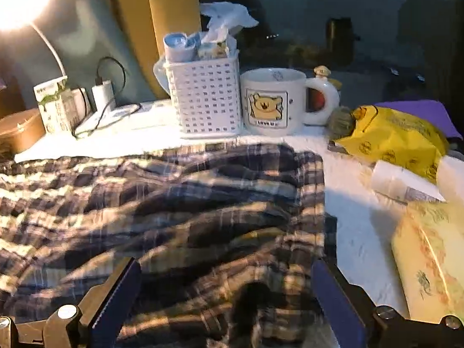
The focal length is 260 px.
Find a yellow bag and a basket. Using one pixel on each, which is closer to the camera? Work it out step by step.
Yellow bag: pixel (387, 134), depth ≈ 22.9 cm
Basket: pixel (203, 87), depth ≈ 32.6 cm
Compare the depths: 22.9 < 32.6
Closer to the camera: yellow bag
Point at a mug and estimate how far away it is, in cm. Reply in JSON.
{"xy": [272, 93], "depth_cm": 32.0}
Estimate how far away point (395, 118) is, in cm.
23.5
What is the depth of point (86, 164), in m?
0.282
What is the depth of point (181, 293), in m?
0.144
